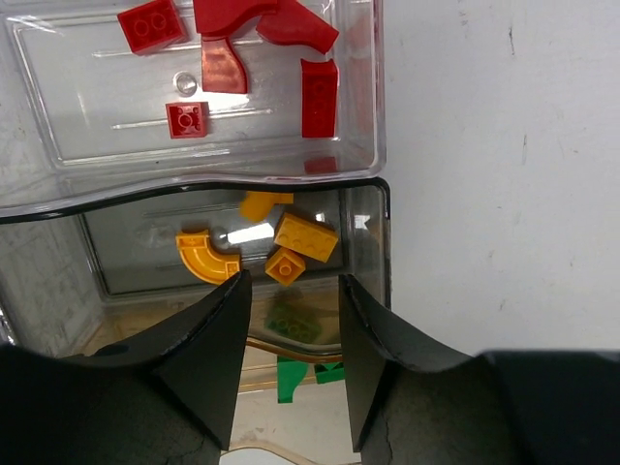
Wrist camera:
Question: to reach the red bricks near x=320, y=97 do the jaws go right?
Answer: yes

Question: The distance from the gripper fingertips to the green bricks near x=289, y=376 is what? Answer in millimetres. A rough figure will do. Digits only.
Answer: 108

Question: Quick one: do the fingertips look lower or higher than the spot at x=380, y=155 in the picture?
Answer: lower

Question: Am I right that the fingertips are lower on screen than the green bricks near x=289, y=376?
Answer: no

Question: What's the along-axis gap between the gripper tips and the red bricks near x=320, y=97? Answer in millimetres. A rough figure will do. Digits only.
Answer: 79

